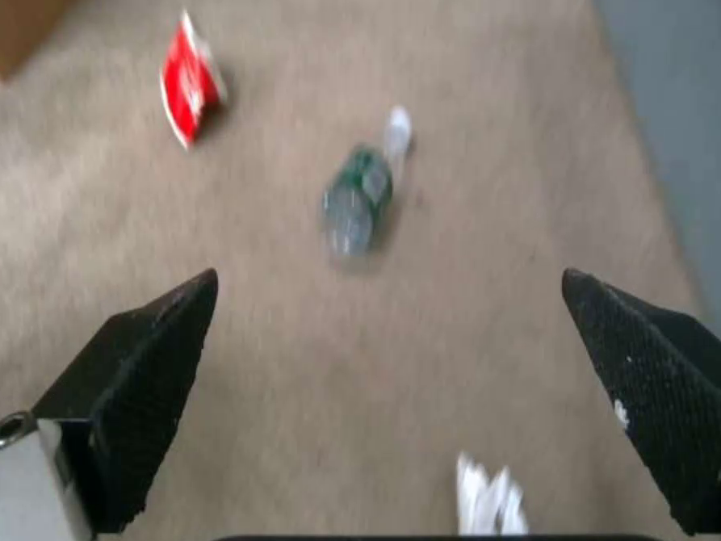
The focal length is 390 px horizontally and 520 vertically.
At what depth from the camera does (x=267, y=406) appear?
0.344 meters

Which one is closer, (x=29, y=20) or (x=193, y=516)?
(x=193, y=516)

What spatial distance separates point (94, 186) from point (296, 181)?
0.276m

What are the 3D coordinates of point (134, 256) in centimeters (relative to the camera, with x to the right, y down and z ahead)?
(-26.0, -1.2, 44.3)

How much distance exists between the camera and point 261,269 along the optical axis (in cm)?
41.7

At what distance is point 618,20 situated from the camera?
48.6cm

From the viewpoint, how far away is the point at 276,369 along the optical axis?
360 millimetres

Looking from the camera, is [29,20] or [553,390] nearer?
[553,390]

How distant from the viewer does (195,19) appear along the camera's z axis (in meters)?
0.707

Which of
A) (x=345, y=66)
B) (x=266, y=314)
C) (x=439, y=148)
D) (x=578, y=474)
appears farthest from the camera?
(x=345, y=66)

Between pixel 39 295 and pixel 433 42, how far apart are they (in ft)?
1.885

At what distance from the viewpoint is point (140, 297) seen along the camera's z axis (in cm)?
41.3

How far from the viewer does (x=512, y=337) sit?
1.177ft

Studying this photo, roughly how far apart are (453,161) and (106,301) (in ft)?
1.339

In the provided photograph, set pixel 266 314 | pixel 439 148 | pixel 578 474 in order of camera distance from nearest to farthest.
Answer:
pixel 578 474 → pixel 266 314 → pixel 439 148

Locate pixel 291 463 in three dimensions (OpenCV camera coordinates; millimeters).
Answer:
(-57, 119, 320)

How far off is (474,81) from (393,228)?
0.771ft

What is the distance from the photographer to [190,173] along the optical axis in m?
0.502

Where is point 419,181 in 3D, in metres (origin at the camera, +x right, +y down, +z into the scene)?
(0.069, -0.078, 0.462)

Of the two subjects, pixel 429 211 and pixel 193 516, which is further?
pixel 429 211

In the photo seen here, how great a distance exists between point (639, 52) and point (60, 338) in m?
0.666

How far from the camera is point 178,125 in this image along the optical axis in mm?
534

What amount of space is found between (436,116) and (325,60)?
197 mm
